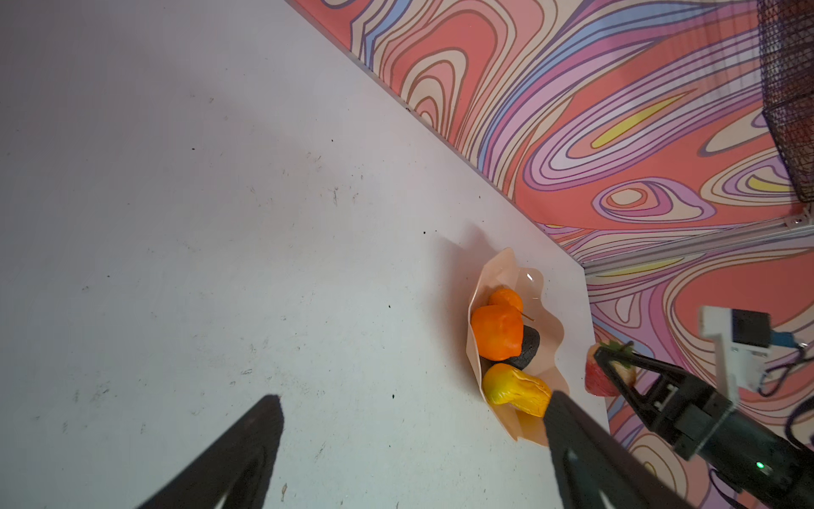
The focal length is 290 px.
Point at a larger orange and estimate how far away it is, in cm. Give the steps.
Location: (496, 322)
Opposite edges: (475, 337), (523, 325)
Span in pixels = √((523 − 475)² + (337 − 325)²) = 49 px
Actual span ≈ 6.7 cm
Depth = focal length × actual span / span in pixels = 290 × 6.7 / 49 = 39.7 cm
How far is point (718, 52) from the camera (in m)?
0.403
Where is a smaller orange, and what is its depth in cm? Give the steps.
Location: (504, 295)
Opposite edges: (491, 294), (522, 302)
Span in pixels = √((522 − 491)² + (302 − 294)²) = 32 px
Actual span ≈ 4.9 cm
Depth = focal length × actual span / span in pixels = 290 × 4.9 / 32 = 44.4 cm
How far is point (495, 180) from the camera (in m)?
0.649
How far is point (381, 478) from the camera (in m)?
0.286
